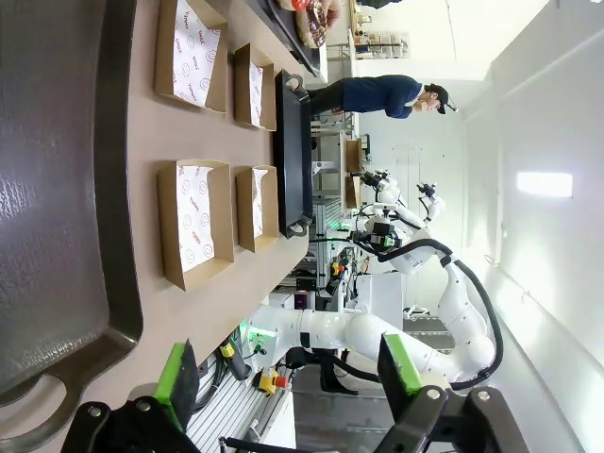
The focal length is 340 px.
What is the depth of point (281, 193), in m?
0.759
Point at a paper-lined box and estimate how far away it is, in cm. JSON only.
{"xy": [193, 186], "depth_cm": 42.6}
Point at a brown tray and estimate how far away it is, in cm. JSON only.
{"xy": [70, 301], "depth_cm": 23.4}
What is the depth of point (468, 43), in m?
3.610
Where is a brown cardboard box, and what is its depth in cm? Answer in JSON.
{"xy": [250, 243], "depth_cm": 56.7}
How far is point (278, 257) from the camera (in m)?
0.827
